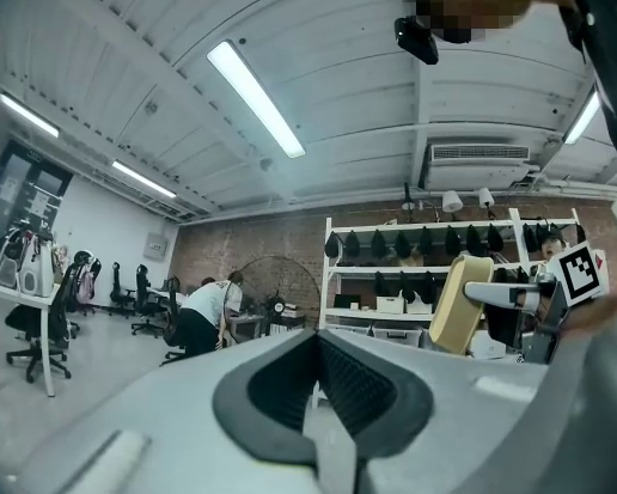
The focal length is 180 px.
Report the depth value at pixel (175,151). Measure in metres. 2.09
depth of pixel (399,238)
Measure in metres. 1.51
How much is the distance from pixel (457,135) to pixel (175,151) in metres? 3.65
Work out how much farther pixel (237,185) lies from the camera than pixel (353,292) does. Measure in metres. 0.77
